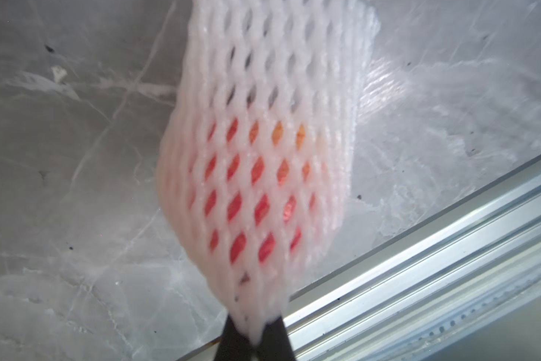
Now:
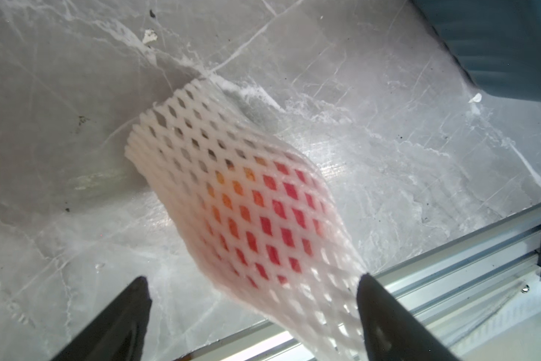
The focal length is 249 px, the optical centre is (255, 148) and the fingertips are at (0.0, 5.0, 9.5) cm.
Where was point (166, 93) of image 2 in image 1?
[103, 122]
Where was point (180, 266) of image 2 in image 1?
[188, 268]
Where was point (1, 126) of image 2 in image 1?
out of view
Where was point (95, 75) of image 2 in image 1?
[31, 131]
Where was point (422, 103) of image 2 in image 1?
[432, 5]
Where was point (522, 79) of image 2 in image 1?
out of view
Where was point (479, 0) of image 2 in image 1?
out of view
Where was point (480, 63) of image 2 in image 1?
out of view
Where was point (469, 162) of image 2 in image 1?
[534, 58]
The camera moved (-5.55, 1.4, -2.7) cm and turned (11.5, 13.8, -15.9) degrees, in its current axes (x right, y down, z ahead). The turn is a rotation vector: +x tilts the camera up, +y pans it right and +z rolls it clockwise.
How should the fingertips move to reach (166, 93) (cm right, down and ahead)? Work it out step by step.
In image 1: (103, 122)
Lens distortion: small
With the camera's turn undone = (103, 122) rotated by (-11.5, -13.8, 15.9) degrees = (19, 114)
Shift in x = 19 − 166 = -147 px
Pixels from centre = 19 − 255 = -236 px
Depth = (focal length × move right − pixels from centre × move ahead) / shift = (249 × (-5.55) − (-236) × (-2.7)) / (-147) = (-1381.95 − 637.2) / (-147) = -2019.15 / (-147) = 13.7 cm
Right of the camera ≈ -4.8 cm
Down from the camera ≈ -2.8 cm
Offset = (right, down, depth) − fingertips = (-4.8, -2.8, 13.7) − (0.0, 5.0, 9.5) = (-4.8, -7.8, 4.2) cm
If I closed now, would that point be between the fingertips? no
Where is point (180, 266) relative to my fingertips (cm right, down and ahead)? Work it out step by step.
In image 1: (188, 268)
Lens distortion: small
With the camera's turn undone = (188, 268) rotated by (-11.5, -13.8, 15.9) degrees = (55, 318)
Shift in x = 55 − 180 = -125 px
Pixels from centre = 55 − 255 = -200 px
Depth = (focal length × move right − pixels from centre × move ahead) / shift = (249 × (-5.55) − (-200) × (-2.7)) / (-125) = (-1381.95 − 540) / (-125) = -1921.95 / (-125) = 15.4 cm
Right of the camera ≈ -4.6 cm
Down from the camera ≈ 6.8 cm
Offset = (right, down, depth) − fingertips = (-4.6, 6.8, 15.4) − (0.0, 5.0, 9.5) = (-4.6, 1.8, 5.9) cm
If I closed now, would that point be between the fingertips? no
